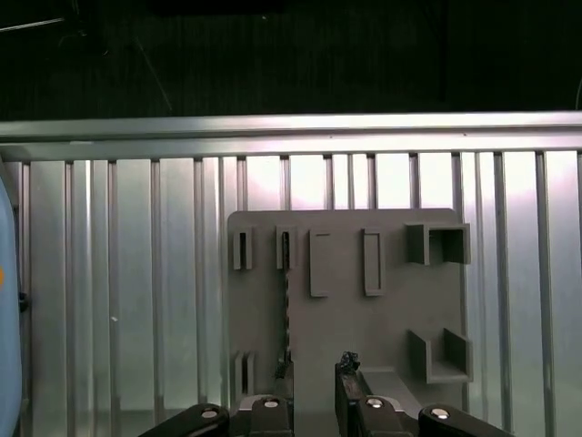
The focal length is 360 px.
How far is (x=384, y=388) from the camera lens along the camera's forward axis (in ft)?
0.925

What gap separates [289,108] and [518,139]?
2.929 feet

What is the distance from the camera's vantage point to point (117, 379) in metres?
0.325

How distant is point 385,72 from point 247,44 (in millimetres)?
452

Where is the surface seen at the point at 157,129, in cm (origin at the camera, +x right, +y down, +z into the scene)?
(-12.1, -8.6, 32.8)

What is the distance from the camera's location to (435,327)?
323 millimetres

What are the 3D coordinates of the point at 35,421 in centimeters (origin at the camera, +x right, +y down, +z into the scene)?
(-23.1, 18.0, 32.4)

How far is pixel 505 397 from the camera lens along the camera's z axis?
13.00 inches

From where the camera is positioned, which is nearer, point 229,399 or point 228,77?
point 229,399

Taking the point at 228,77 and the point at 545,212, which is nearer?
the point at 545,212

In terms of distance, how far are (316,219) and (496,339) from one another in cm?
20.1

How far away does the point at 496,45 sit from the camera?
1.175m

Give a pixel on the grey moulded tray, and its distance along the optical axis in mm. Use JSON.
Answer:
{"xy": [391, 301], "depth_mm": 323}

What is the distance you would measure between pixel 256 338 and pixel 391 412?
0.746 ft

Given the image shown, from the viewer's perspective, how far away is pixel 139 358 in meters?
0.326

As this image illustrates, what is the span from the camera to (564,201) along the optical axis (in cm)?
33.3

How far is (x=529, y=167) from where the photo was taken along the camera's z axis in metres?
0.334
